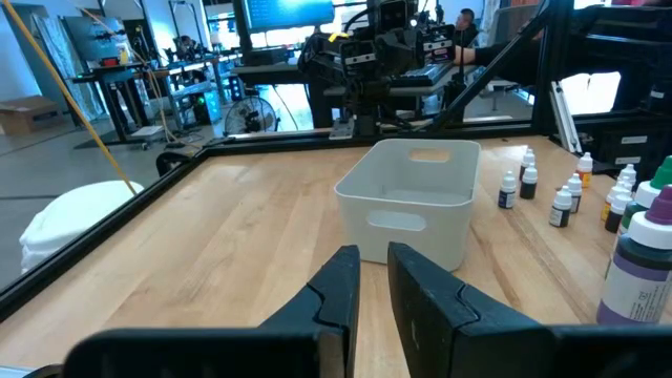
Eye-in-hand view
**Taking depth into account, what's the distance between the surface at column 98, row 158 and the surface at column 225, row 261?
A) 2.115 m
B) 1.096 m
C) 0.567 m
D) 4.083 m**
D

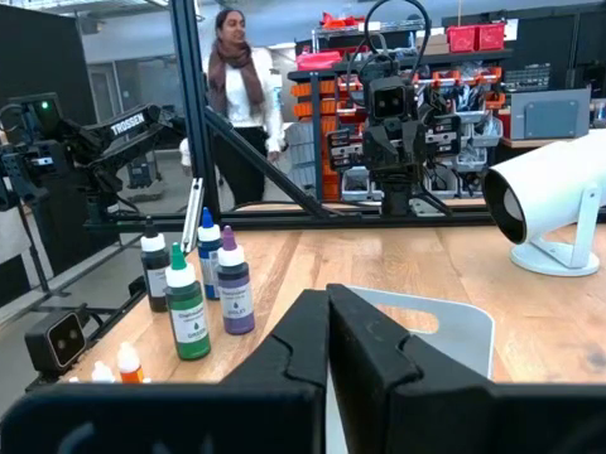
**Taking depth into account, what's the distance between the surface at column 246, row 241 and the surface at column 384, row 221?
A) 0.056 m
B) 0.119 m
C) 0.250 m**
C

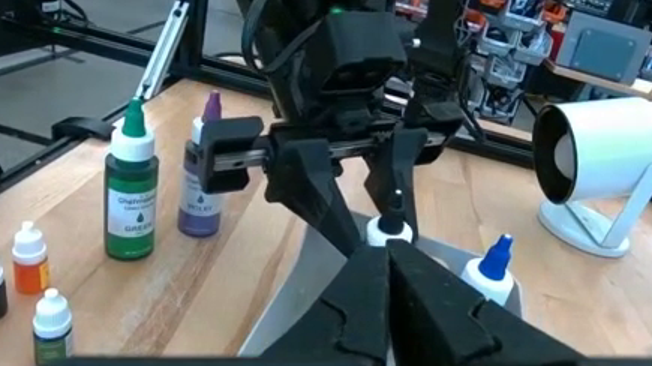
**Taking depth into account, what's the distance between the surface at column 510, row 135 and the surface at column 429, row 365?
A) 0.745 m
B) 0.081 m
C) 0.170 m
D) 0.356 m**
A

